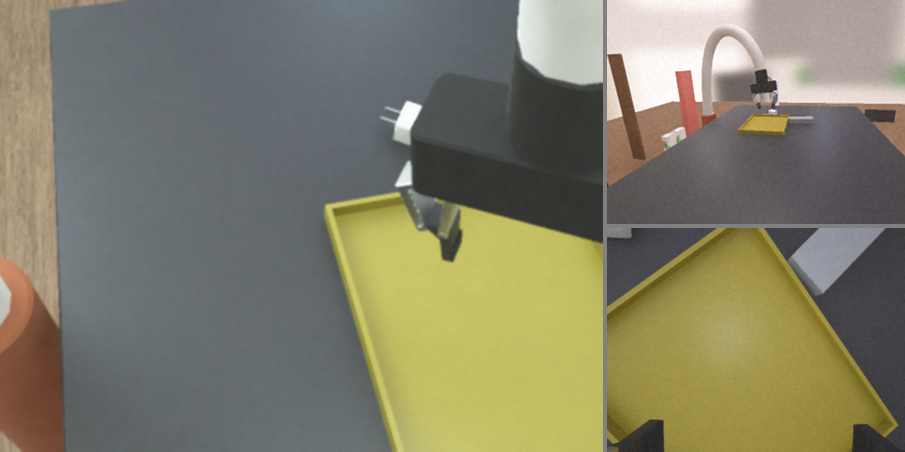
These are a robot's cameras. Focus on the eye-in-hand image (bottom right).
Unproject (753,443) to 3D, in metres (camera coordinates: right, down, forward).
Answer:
(-0.003, 0.103, 0.193)

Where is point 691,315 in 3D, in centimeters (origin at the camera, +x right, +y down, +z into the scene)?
(-5.8, -2.2, 17.5)

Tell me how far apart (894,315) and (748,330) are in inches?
6.33

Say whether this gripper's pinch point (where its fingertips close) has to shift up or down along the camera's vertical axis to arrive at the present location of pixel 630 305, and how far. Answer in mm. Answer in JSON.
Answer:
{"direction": "up", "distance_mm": 84}

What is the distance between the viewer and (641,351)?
0.560 feet

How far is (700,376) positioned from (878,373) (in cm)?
18.9

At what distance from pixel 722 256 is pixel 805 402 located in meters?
0.162

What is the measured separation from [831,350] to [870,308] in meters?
0.063

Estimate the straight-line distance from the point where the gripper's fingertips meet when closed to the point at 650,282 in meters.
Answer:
0.140

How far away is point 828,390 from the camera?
0.661 ft

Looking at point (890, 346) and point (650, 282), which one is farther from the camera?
point (890, 346)

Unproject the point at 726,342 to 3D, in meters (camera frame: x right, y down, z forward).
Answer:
(-0.027, 0.002, 0.182)

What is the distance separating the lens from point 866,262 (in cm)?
20.1

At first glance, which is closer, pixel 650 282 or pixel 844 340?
pixel 650 282

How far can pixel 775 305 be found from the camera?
0.186 metres

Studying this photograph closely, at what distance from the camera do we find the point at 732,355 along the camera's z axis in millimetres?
183

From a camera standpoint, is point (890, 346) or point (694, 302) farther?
point (890, 346)

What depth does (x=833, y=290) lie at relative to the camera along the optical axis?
19.8 centimetres

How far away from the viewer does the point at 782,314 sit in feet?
0.617

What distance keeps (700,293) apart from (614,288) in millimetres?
72

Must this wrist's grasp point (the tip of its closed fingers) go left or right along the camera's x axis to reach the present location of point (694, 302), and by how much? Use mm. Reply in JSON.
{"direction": "left", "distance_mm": 56}

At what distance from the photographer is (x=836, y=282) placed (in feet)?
0.648

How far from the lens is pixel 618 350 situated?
16.8 cm

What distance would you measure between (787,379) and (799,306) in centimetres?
7.2

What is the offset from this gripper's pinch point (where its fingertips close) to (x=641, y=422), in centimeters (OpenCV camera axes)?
(-10.4, 1.9, 6.6)
